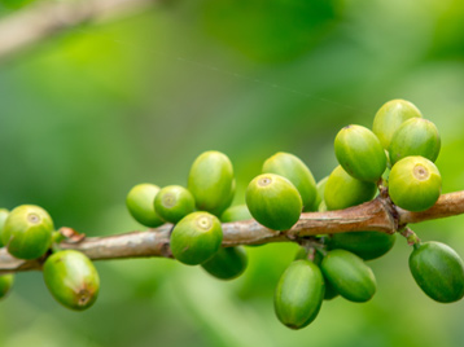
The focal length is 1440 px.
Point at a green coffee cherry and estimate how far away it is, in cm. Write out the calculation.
Position in the image: (300, 294)
Endpoints: (292, 328), (307, 259)
Apparent size = sqrt((307 - 292)^2 + (328 - 259)^2) = 71 px
Physical size: about 1.3 cm
Depth = focal length * physical size / apparent size = 1440 * 1.3 / 71 = 26.4 cm
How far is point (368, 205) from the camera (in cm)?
27.8
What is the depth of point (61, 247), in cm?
28.9
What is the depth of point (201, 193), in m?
0.28
